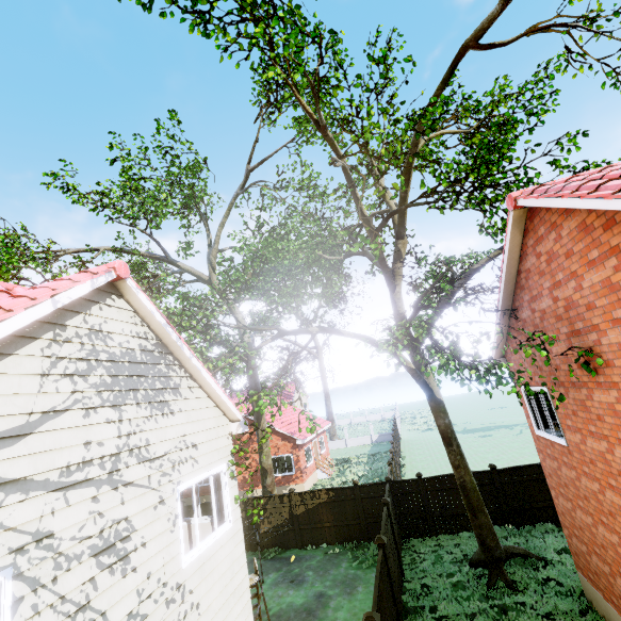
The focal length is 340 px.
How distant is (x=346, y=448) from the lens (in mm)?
40604

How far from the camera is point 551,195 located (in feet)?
19.3

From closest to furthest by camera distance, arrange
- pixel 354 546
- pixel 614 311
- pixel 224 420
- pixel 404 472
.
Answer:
pixel 614 311, pixel 224 420, pixel 354 546, pixel 404 472

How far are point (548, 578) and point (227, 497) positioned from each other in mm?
10490

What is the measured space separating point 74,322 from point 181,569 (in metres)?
4.88

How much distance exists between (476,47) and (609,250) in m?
6.58

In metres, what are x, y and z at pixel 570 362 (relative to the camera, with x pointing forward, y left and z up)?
(7.32, -5.40, -1.09)

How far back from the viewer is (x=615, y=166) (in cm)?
623

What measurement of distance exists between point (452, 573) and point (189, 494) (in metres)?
21.2

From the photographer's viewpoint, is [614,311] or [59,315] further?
[614,311]

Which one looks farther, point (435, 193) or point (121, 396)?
point (435, 193)

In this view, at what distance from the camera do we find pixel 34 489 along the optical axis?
4129 millimetres

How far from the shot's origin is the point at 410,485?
15534 millimetres

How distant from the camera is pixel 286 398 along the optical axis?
2164 inches

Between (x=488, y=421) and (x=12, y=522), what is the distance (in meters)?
48.4

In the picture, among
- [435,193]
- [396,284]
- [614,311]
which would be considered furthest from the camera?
[396,284]

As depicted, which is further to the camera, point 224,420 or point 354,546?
point 354,546

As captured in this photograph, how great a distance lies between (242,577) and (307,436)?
18.5m

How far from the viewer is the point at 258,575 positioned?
10202mm

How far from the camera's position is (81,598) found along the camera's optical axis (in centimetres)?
439

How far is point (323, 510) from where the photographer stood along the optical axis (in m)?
16.2

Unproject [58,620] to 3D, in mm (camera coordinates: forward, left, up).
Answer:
(4061, 3064, -3751)

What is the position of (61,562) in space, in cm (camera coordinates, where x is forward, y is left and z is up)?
(425, 317, -320)
